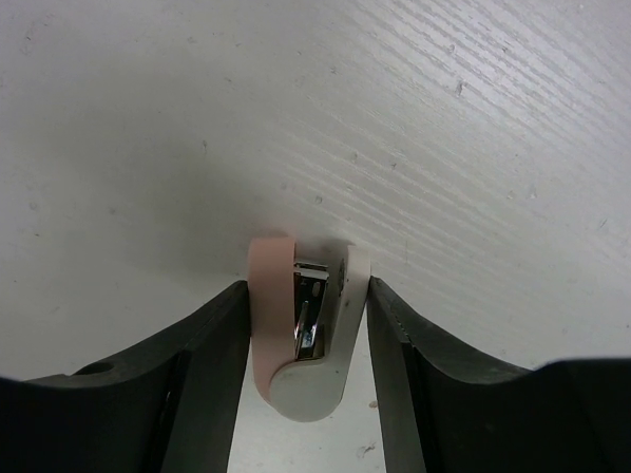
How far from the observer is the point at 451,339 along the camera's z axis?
9.0 cm

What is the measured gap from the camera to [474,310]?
17.1cm

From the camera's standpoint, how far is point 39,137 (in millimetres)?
136

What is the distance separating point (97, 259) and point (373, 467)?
6.14 inches

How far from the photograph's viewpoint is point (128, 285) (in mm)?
157

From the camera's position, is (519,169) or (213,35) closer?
(213,35)

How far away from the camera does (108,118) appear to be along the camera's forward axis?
0.445 feet

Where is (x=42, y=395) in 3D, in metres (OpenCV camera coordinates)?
(-0.028, 0.016, 0.043)

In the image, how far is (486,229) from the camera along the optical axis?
0.16m

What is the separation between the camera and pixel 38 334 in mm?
162

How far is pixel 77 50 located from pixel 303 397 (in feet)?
0.45

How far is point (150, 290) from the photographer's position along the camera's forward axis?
0.520 ft

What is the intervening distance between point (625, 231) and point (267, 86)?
0.491 feet

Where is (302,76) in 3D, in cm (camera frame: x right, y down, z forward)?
(-0.4, -5.2, 13.5)

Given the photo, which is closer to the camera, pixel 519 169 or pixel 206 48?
pixel 206 48

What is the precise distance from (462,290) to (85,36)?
15.9 cm

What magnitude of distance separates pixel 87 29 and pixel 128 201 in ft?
0.18

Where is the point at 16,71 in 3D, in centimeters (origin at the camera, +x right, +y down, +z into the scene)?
(-9.2, -5.1, 12.9)

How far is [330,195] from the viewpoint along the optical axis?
150 mm

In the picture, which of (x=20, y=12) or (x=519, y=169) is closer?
(x=20, y=12)
